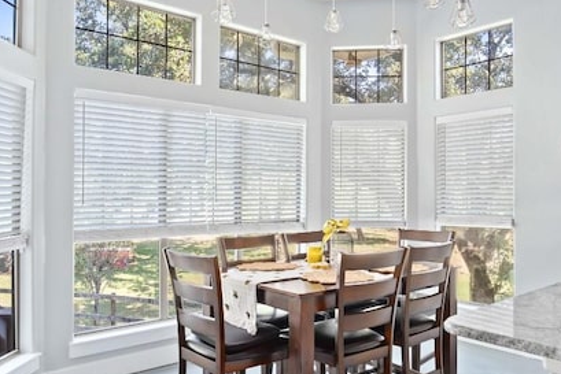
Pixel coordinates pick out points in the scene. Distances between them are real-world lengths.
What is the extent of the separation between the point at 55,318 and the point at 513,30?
416 cm

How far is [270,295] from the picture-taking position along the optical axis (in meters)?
2.38

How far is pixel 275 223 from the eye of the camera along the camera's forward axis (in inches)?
176

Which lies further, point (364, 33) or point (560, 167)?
point (364, 33)

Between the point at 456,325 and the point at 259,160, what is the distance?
10.3ft

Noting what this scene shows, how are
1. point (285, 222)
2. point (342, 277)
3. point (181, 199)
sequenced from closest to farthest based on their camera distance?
point (342, 277)
point (181, 199)
point (285, 222)

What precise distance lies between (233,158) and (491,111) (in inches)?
87.6

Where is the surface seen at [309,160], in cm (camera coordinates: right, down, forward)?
(27, -24, 467)

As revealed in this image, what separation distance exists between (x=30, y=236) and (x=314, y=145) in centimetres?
261

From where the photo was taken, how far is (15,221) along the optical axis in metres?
2.96

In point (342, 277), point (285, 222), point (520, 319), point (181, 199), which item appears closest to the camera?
point (520, 319)

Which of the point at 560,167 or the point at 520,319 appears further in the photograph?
the point at 560,167

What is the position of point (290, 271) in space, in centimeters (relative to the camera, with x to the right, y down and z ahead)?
(5, 49, 284)

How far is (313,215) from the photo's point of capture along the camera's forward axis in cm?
467

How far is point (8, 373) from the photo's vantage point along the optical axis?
278cm

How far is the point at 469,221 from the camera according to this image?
4.42m

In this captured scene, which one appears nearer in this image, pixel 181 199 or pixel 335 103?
pixel 181 199

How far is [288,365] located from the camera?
2312 millimetres

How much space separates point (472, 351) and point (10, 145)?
383 cm

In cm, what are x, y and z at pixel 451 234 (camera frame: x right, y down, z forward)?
(104, 29, 306)

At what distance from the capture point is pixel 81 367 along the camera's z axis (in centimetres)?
332

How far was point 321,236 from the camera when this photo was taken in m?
3.76

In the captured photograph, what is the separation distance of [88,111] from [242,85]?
142 centimetres
